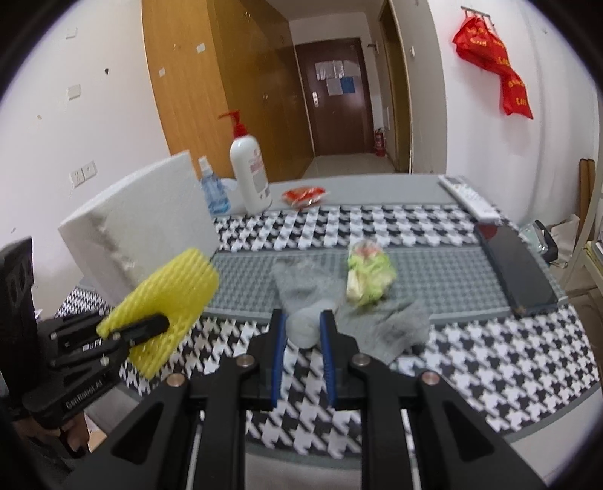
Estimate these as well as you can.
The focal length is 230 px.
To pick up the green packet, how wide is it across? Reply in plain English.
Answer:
The width of the green packet is 1.8 inches.
